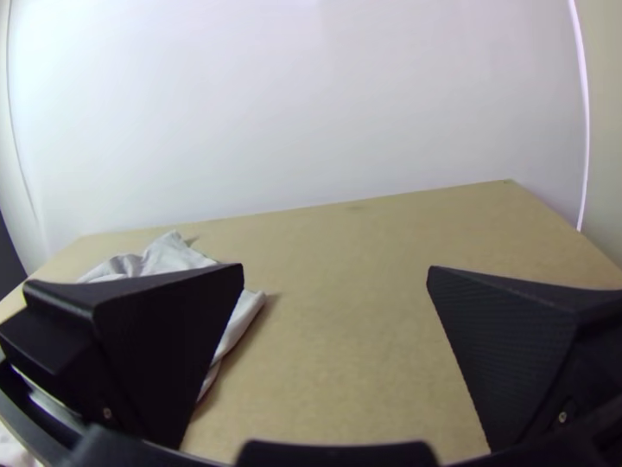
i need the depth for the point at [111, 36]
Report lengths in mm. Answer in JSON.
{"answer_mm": 496}
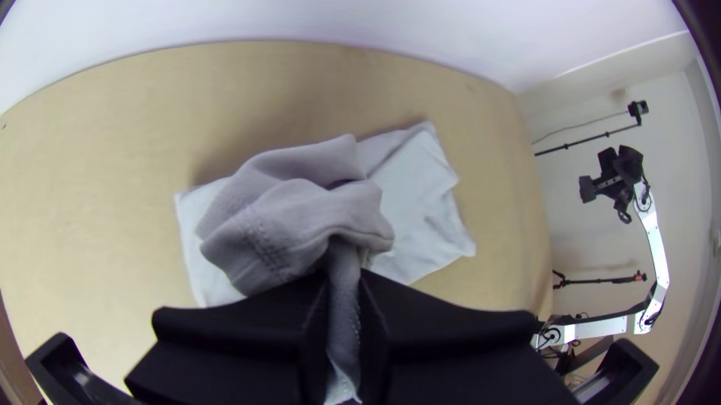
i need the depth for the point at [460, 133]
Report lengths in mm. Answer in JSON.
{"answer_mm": 448}
